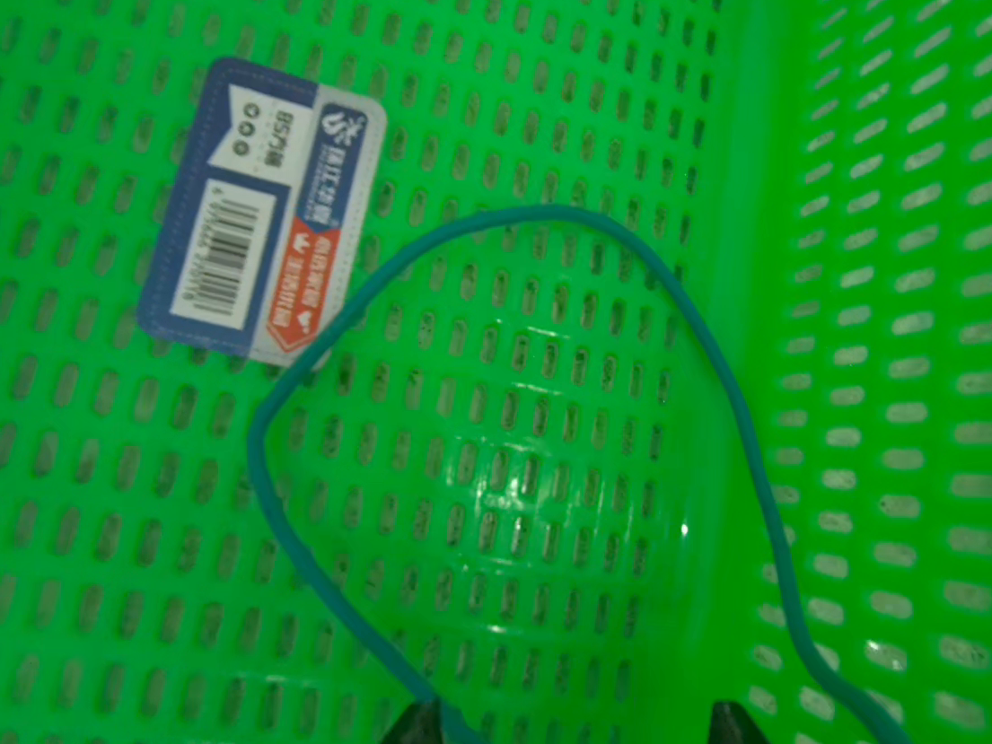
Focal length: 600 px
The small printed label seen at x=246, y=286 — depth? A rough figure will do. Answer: 14 centimeters
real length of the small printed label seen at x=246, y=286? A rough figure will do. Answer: 7 centimeters
